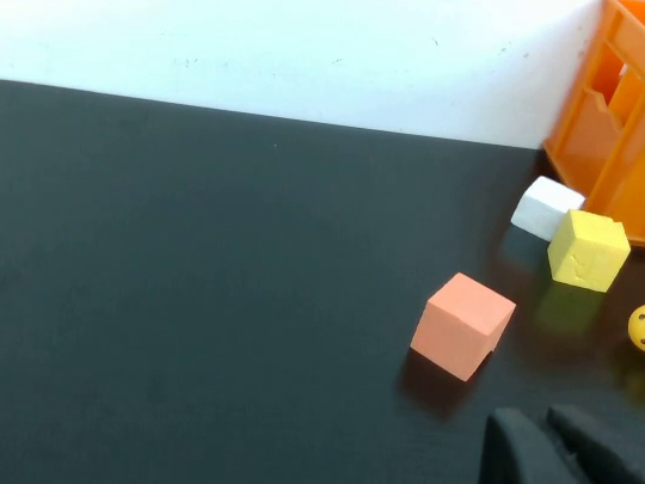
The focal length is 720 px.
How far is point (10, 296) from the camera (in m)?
0.401
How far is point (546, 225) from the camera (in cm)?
53.1
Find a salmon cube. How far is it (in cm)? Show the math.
Position in the image: (461, 324)
Opposite edges: (437, 365), (483, 285)
Apparent size = sqrt((483 - 437)^2 + (365 - 285)^2) = 92 px
Physical size ≈ 5.2 cm
Depth = focal length * physical size / apparent size = 720 * 5.2 / 92 = 40.7 cm
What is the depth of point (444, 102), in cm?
62.4
